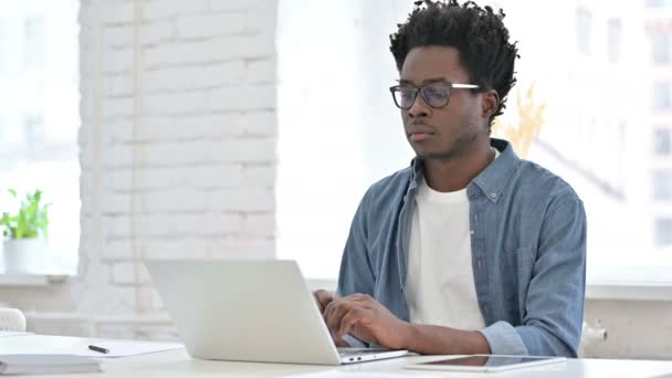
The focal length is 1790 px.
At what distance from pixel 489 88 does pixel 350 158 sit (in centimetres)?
191

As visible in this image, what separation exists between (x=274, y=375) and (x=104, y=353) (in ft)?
2.03

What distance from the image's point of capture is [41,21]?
658cm

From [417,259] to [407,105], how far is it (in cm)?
36

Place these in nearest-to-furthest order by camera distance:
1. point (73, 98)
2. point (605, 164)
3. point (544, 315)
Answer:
point (544, 315) < point (605, 164) < point (73, 98)

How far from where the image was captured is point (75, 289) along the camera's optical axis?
19.6ft

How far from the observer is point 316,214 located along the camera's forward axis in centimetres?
547

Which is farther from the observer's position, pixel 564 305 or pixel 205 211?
pixel 205 211

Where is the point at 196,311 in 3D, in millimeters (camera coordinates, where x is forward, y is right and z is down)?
(2910, -228, 199)

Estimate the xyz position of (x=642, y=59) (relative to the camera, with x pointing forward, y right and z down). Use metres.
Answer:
(4.94, 0.85, -0.36)

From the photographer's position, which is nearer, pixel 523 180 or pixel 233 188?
pixel 523 180

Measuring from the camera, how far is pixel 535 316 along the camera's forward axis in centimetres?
328

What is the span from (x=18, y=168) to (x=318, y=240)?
161 centimetres

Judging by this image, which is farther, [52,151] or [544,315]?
[52,151]

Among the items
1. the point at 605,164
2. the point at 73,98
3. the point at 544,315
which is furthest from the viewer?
the point at 73,98

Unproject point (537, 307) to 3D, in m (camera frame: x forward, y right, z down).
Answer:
(3.30, 0.37, 0.22)

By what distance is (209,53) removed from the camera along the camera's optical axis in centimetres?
544

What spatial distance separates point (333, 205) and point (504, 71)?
1.84 m

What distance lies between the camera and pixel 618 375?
8.36 feet

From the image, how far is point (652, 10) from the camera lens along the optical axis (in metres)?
4.94

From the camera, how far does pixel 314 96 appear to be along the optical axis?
5.44 m

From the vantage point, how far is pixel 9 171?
667 cm

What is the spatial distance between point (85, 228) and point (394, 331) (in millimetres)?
3048
